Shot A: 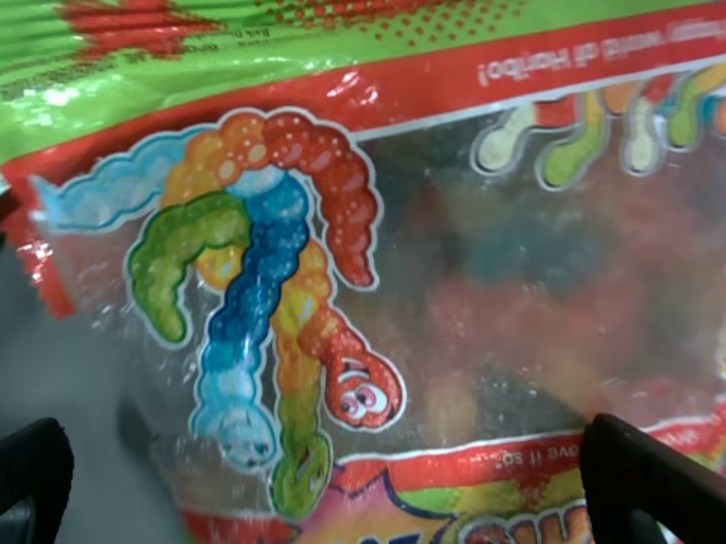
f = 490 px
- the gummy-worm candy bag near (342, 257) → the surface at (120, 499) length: 8.4 centimetres.
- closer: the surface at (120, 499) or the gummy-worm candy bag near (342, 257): The gummy-worm candy bag near (342, 257).
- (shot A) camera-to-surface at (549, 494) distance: 10.3 centimetres.
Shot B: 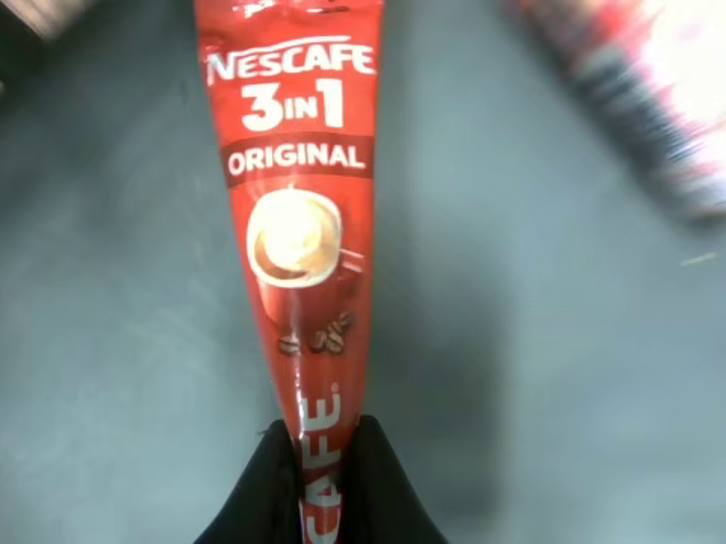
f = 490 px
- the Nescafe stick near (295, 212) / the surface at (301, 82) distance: 2.2 centimetres.
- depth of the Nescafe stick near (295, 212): 8.1 centimetres.
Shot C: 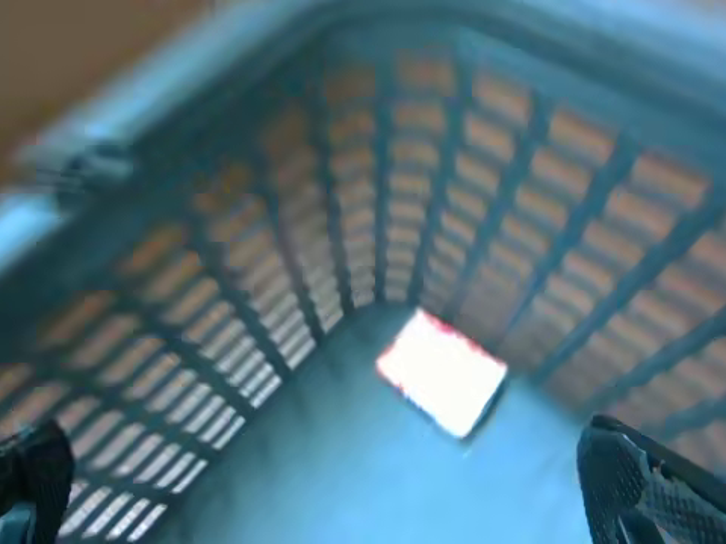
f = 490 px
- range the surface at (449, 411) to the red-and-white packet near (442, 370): 2.7 centimetres.
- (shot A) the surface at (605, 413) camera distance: 10.1 centimetres.
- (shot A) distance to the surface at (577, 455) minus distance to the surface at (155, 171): 2.5 centimetres.
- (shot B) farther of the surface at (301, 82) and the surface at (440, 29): The surface at (440, 29).
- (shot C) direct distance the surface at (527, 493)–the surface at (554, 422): 5.1 centimetres.
